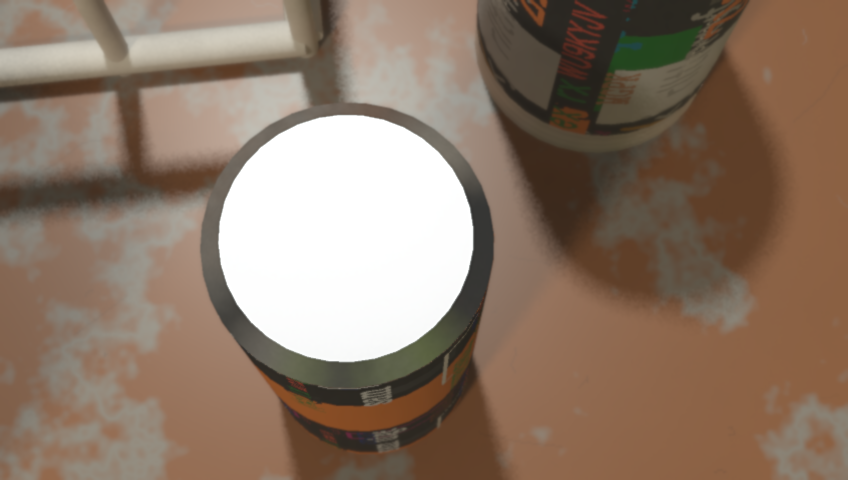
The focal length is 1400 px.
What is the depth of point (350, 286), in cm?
24.5
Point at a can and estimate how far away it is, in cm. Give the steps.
Location: (352, 270)
Opposite edges: (247, 356), (479, 181)
Apparent size = √((479 − 247)² + (356 − 181)²) = 291 px
Real size ≈ 5.2 cm
Depth = focal length × real size ÷ apparent size = 1400 × 5.2 ÷ 291 = 25.0 cm
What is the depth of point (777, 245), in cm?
38.5
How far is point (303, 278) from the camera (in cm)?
24.5
